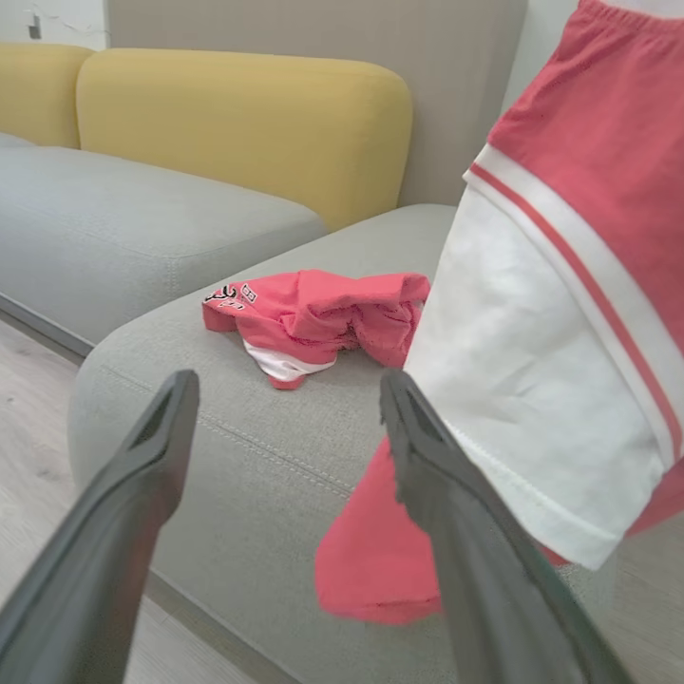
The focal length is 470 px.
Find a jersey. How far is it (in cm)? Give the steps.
Pixel: (313, 318)
Opposite edges: (310, 269), (328, 366)
Apparent size = sqrt((328 - 310)**2 + (366 - 269)**2) = 99 px
Physical size ~ 9.6 cm
Depth = focal length * physical size / apparent size = 470 * 9.6 / 99 = 45.6 cm
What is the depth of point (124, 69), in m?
1.473
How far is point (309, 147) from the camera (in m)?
1.179
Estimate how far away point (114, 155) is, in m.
1.593
